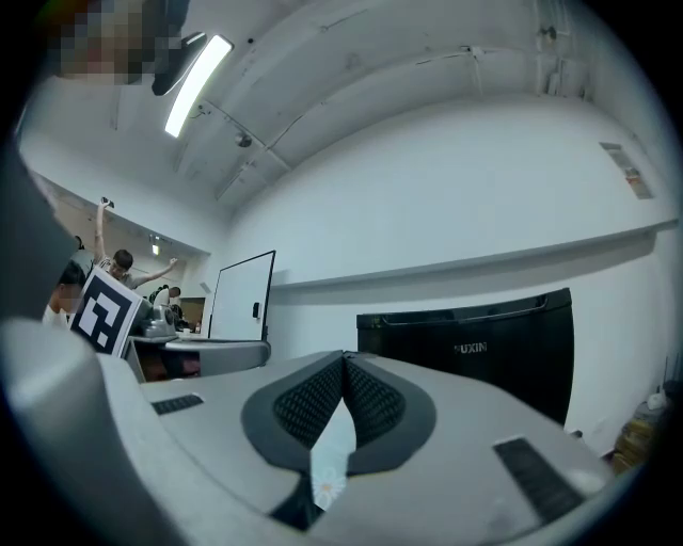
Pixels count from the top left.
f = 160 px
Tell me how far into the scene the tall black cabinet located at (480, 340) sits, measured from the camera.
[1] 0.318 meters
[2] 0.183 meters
2
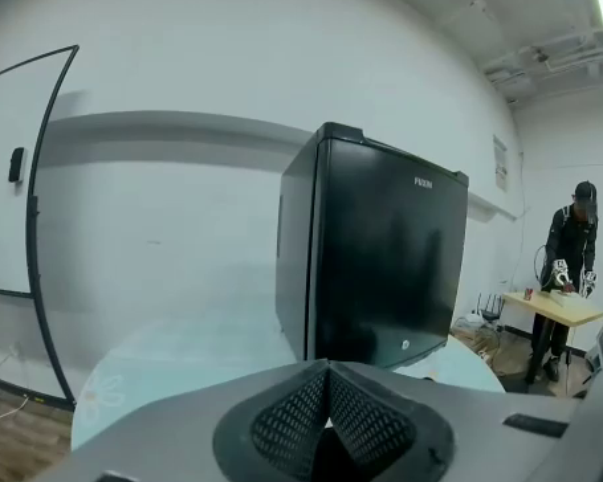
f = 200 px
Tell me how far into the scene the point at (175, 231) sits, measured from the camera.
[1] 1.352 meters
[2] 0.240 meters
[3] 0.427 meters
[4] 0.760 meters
4
